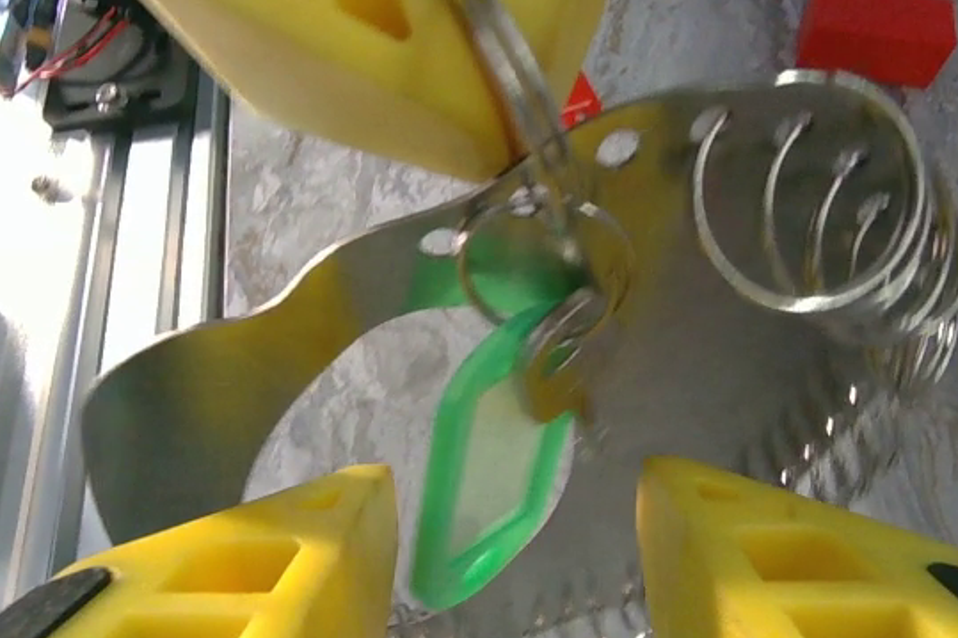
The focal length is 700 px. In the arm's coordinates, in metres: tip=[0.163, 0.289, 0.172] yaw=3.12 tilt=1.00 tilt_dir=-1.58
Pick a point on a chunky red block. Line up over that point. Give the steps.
Chunky red block: pixel (889, 36)
Where the gripper would land: (527, 593)
Error right in the picture ~ 0.164 m
Error up in the picture ~ 0.210 m
Picture right, in the arm's axes = (cos(yaw), sin(yaw)) = (cos(3.12), sin(3.12)) = (-1.000, 0.022)
Picture up, in the arm's axes = (-sin(yaw), cos(yaw)) = (-0.022, -1.000)
Move = error right * picture right + error up * picture up = 0.164 * (-1.000, 0.022) + 0.210 * (-0.022, -1.000) = (-0.169, -0.206) m
Goal = tip + move = (0.163, 0.289) + (-0.169, -0.206) = (-0.006, 0.083) m
Length of the move = sqrt((-0.169)**2 + (-0.206)**2) = 0.266 m
Already lined up (within 0.02 m)? 0.266 >= 0.02, so no
